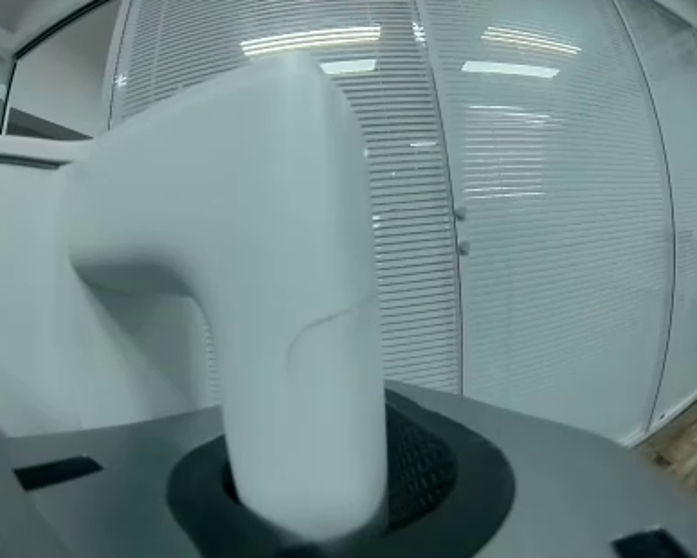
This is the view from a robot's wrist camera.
> Answer this for the image: pixel x=161, y=134 closer to the camera than pixel x=434, y=40?
yes
> the depth at pixel x=447, y=119?
27.2 inches
> Camera distance of pixel x=229, y=2?
25.0 inches
> how far away is pixel x=546, y=175 from the camera in this shot
28.1 inches
> Not the pixel distance, the real one: how far is pixel x=506, y=240 from pixel x=161, y=134?
34.1 inches
> What depth would a depth sensor at the camera report for pixel x=449, y=13?
24.9 inches
> How far off is pixel x=434, y=40 from pixel x=449, y=13?
6.0 inches
